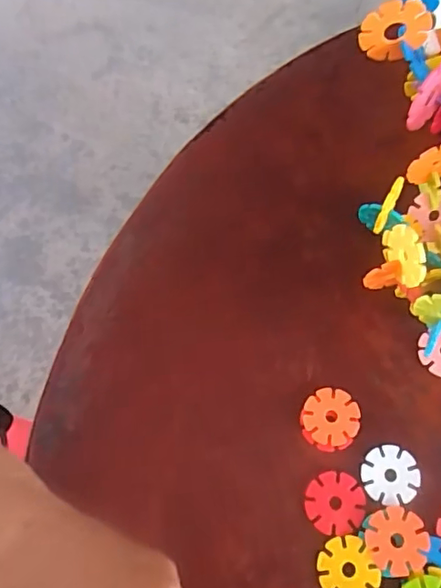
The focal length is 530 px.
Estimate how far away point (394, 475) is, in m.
0.292
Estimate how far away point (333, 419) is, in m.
0.303
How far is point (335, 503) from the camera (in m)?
0.286
